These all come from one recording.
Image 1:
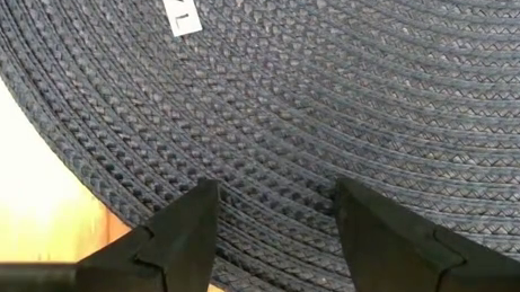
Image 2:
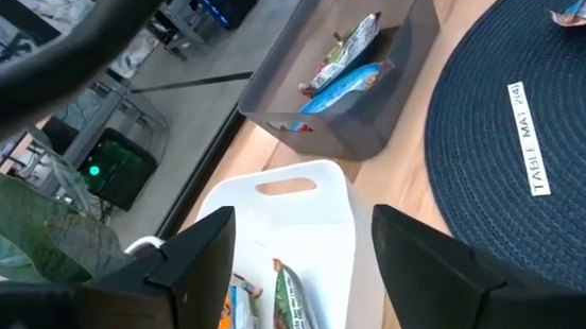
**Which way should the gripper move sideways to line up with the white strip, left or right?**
right

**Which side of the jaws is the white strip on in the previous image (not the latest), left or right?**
left

